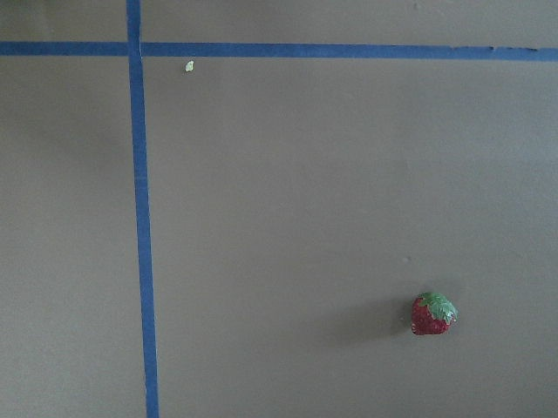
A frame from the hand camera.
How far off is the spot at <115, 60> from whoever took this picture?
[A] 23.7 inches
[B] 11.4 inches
[B]
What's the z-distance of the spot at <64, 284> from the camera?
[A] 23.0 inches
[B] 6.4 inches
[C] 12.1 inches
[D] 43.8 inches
[C]
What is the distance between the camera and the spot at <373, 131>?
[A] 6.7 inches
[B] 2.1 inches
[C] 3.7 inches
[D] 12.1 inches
[D]
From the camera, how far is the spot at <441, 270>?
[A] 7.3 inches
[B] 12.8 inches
[B]
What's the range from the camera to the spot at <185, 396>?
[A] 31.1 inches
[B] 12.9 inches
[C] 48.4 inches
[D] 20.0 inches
[B]
